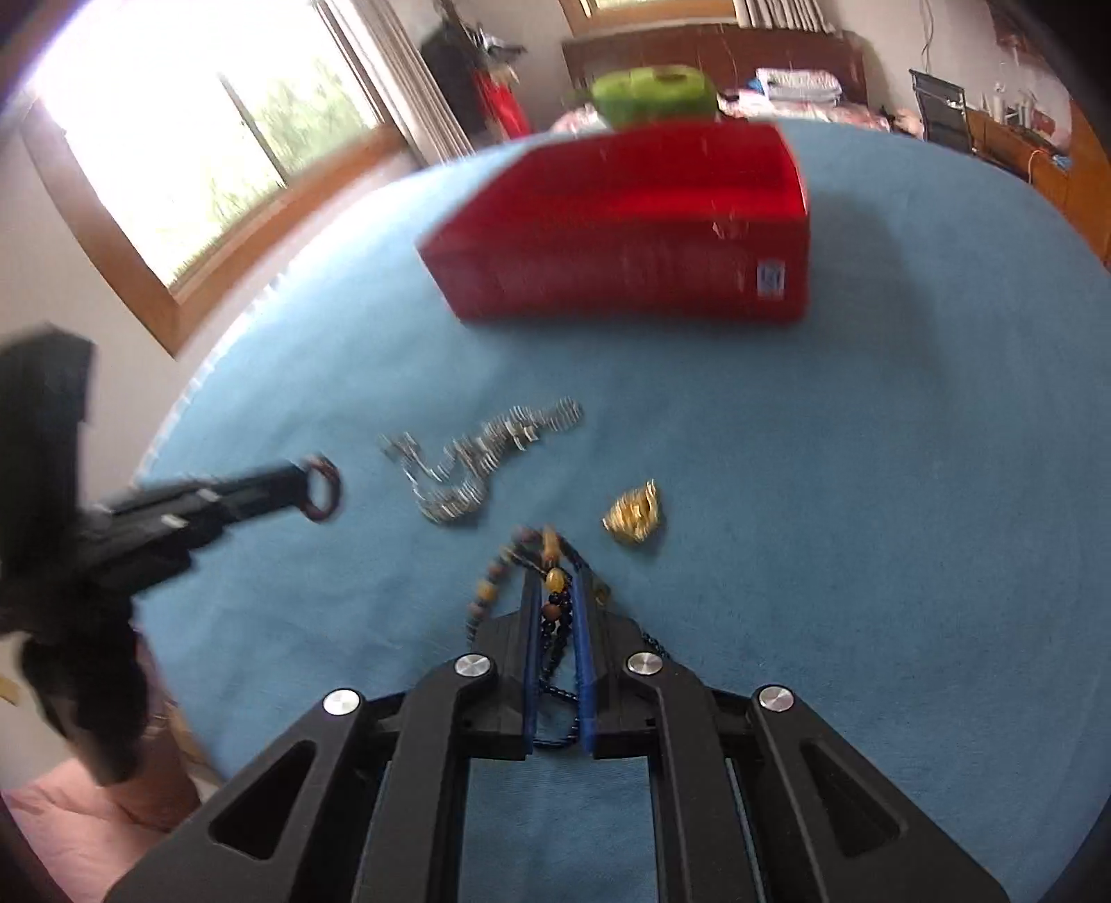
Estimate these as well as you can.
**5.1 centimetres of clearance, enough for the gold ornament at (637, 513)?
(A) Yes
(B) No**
A

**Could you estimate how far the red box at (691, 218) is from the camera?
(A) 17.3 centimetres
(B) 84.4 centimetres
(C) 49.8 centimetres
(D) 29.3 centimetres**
A

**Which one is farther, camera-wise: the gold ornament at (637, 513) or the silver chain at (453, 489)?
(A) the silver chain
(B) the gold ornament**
A

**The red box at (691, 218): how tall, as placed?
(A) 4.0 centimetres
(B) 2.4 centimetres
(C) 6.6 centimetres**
C

